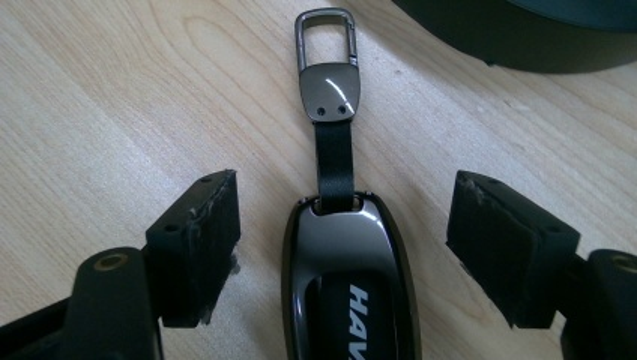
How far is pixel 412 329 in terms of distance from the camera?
0.326ft

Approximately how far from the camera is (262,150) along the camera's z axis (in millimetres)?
118

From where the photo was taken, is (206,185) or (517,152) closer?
(206,185)

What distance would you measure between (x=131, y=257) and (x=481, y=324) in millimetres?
110

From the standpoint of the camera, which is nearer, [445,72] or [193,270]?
[193,270]

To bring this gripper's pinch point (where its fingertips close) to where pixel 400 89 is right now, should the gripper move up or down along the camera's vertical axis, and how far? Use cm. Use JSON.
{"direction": "up", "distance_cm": 3.9}

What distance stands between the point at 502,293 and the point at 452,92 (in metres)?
0.07

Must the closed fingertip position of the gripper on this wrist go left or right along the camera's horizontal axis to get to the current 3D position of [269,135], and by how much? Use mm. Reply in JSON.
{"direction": "left", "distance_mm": 26}

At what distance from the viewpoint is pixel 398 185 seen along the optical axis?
0.12 metres

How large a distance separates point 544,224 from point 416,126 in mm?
60

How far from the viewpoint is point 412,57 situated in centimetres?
11.9

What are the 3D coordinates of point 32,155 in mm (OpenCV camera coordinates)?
(-106, -9, 121)

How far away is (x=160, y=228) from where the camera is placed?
0.06m

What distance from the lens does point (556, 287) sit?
0.07 metres

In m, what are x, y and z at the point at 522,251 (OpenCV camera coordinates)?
(0.042, 0.015, 0.067)

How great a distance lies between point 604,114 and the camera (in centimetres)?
11.5

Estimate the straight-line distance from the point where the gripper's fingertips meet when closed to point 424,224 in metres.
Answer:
0.03

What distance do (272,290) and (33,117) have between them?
0.11 metres

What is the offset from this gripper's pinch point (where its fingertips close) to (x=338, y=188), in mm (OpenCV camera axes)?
(-2, -4, -9)

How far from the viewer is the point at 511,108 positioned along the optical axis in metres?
0.12

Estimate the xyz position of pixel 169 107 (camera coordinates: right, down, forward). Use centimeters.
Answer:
(-5.5, -2.7, 12.1)

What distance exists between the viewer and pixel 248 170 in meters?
0.12

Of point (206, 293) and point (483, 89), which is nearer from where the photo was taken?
point (206, 293)

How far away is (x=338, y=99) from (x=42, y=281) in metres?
0.12
